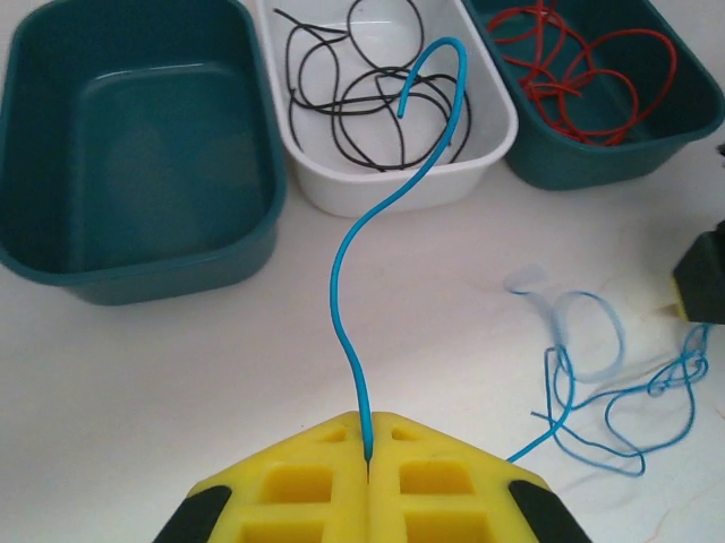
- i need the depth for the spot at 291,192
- 13.4 inches
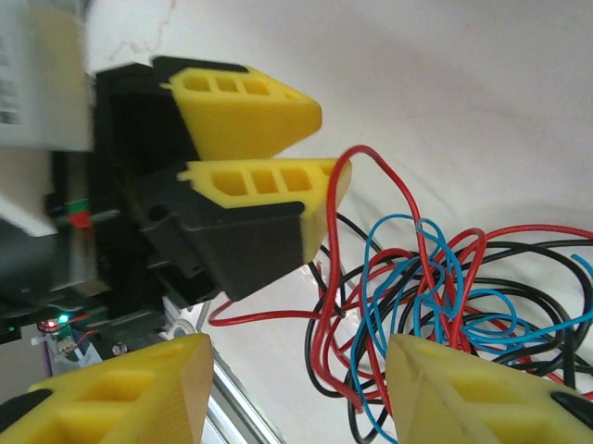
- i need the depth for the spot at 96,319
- 4.3 inches
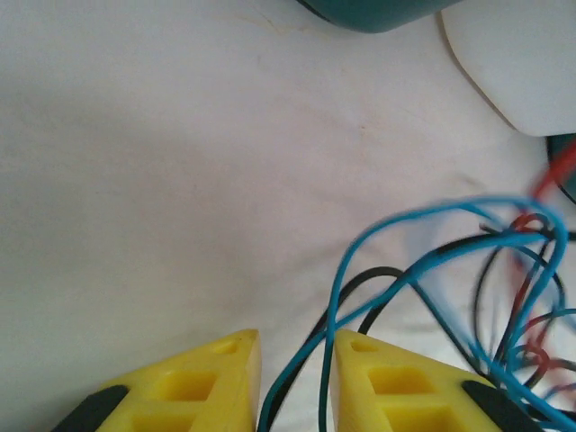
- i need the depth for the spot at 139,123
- 3.4 inches
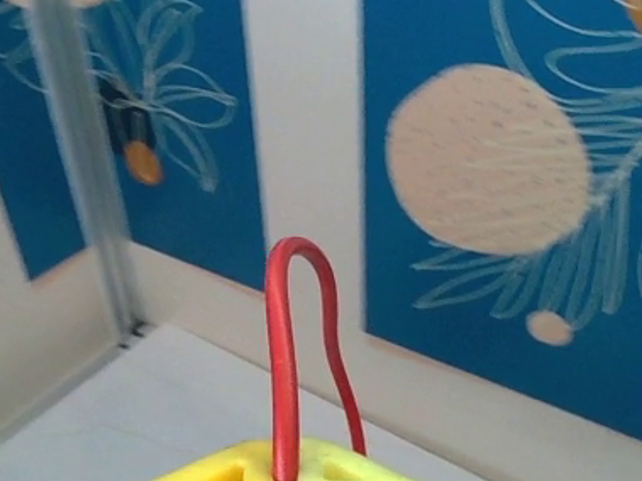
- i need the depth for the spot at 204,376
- 33.9 inches
